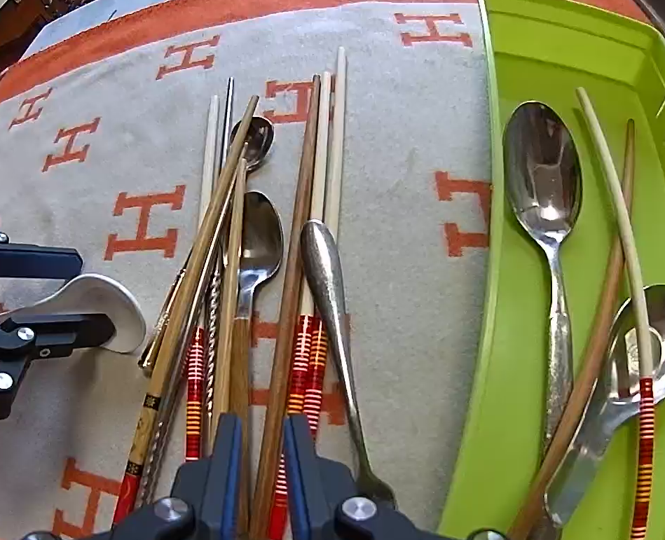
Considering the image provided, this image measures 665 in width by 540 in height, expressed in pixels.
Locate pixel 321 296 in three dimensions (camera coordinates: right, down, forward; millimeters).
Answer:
(-4, 11, 172)

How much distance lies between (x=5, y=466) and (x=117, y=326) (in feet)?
0.365

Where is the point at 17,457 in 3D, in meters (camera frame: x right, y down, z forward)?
(-0.164, 0.098, 0.165)

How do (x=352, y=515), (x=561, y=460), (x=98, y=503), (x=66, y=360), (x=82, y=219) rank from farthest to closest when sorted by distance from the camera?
(x=82, y=219) > (x=66, y=360) > (x=98, y=503) > (x=561, y=460) > (x=352, y=515)

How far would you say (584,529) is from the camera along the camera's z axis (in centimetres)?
12.0

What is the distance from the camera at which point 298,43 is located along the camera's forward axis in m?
0.260

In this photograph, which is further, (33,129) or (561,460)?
(33,129)

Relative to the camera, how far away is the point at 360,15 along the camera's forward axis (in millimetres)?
266

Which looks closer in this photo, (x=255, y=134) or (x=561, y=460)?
(x=561, y=460)

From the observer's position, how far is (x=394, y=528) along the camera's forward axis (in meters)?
0.071

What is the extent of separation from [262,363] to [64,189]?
0.190 metres

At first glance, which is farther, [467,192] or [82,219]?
[82,219]

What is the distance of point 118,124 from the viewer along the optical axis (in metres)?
0.259

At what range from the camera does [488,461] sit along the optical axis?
14.0 cm

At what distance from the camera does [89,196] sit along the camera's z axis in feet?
0.763

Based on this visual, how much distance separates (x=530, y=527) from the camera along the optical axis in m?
0.121

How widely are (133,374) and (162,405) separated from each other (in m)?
0.027

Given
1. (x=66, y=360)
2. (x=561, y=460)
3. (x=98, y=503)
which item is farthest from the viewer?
(x=66, y=360)

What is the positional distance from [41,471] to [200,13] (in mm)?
359

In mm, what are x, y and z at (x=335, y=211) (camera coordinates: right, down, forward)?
(2, -27, 193)

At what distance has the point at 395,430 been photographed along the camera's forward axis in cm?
15.2

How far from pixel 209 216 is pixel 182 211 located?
0.029 metres

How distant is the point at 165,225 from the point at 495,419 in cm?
18.0
